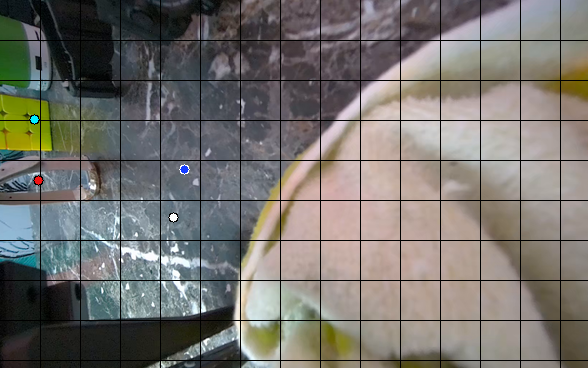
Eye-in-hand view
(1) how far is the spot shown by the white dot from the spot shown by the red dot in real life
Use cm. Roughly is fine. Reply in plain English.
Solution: Straight-line distance, the spot shown by the red dot to the spot shown by the white dot: 37 centimetres.
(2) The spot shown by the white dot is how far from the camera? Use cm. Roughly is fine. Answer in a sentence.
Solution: From where the picture was taken, the spot shown by the white dot is about 16 centimetres away.
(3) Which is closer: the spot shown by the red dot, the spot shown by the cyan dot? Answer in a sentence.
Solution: Between the spot shown by the cyan dot and the spot shown by the red dot, the nearer to the camera turns out to be the spot shown by the cyan dot.
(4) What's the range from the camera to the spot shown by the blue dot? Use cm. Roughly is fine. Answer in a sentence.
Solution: The distance from the camera to the spot shown by the blue dot is 15 centimetres.
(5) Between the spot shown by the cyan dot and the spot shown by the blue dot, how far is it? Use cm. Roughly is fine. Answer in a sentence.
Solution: The distance of the spot shown by the blue dot from the spot shown by the cyan dot is about 28 centimetres.
